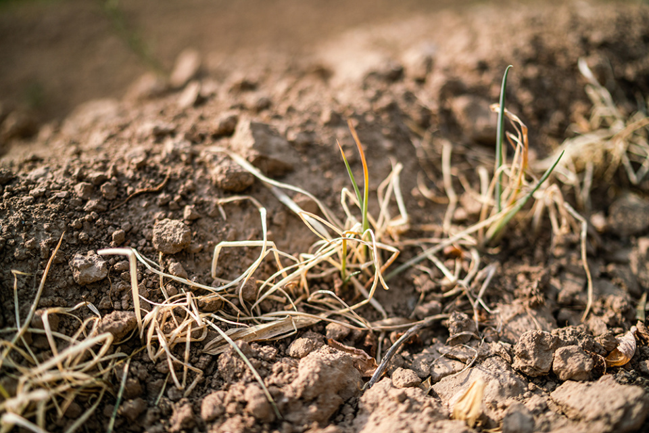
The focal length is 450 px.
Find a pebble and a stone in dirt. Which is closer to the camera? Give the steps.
Pebble: pixel (263, 147), depth ~ 30.1 cm
Stone in dirt: pixel (322, 385), depth ~ 22.8 cm
Compare the depths: 22.8 < 30.1
Closer: stone in dirt
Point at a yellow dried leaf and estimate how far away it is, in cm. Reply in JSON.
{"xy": [470, 403], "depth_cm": 21.7}
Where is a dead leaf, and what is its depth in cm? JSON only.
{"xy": [357, 357], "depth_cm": 25.2}
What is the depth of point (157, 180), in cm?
28.7
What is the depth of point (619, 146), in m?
0.345
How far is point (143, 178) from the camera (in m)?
0.286
